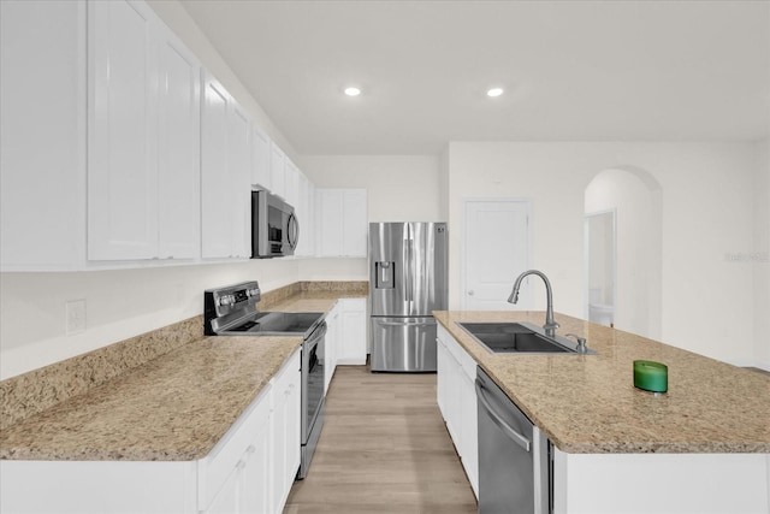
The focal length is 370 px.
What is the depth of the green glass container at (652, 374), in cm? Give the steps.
Edges: (632, 376), (668, 376)
True size: about 12.0 cm
Size in pixels = 668 - 632 = 36 px
Depth = focal length * true size / size in pixels = 370 * 12.0 / 36 = 123.3 cm
